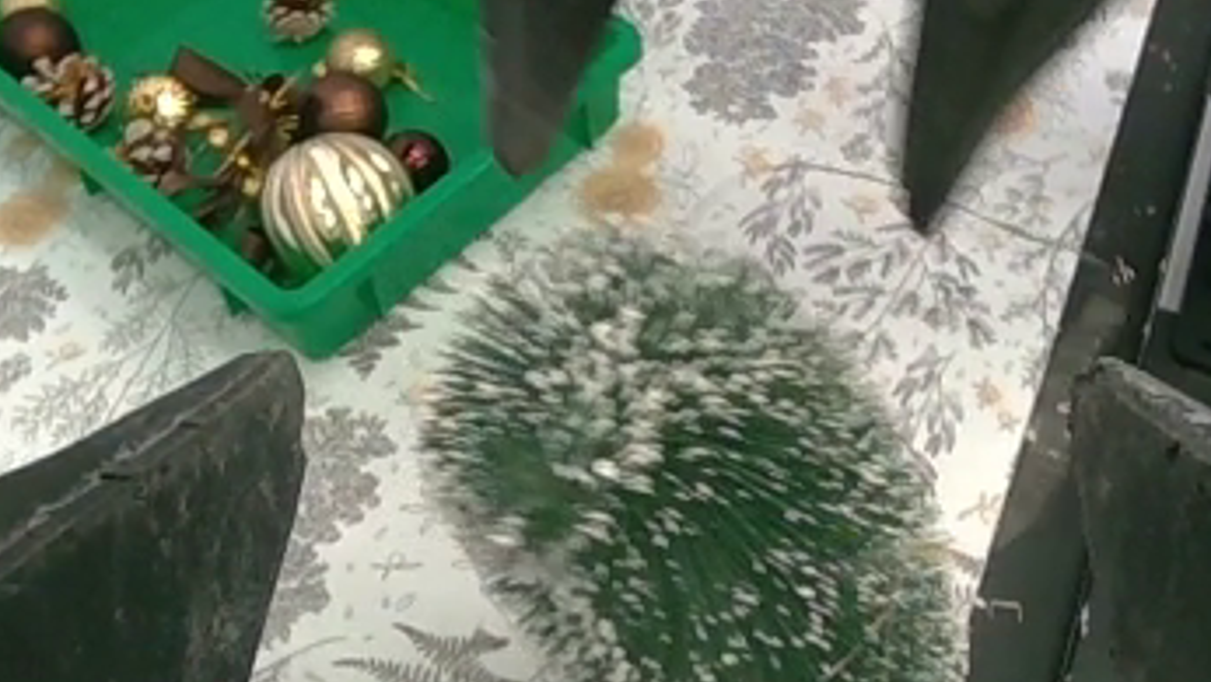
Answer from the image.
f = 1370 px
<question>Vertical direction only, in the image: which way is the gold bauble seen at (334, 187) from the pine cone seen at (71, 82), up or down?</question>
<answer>down</answer>
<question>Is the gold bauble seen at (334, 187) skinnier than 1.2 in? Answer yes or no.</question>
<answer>No.</answer>
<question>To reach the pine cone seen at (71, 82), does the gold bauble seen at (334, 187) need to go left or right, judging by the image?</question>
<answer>left</answer>
